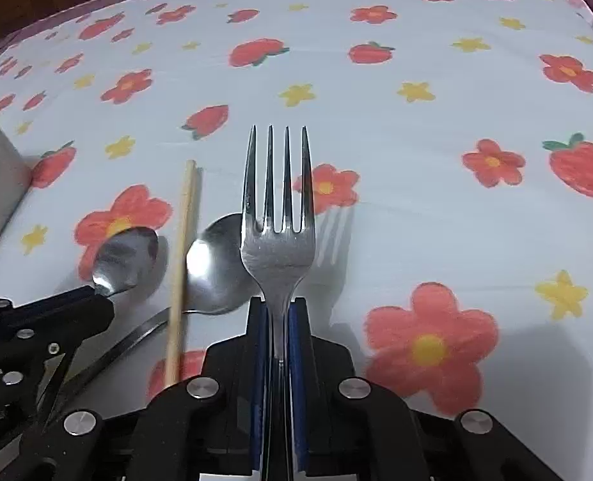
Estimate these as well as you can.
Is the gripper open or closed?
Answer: The gripper is closed around a fork.
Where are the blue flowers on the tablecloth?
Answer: The flowers are red, not blue.
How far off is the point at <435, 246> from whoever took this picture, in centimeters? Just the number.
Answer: 17.4
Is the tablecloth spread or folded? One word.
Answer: Spread
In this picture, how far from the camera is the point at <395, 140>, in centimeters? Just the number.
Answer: 21.7
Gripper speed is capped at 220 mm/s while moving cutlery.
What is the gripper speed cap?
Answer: 220 mm/s
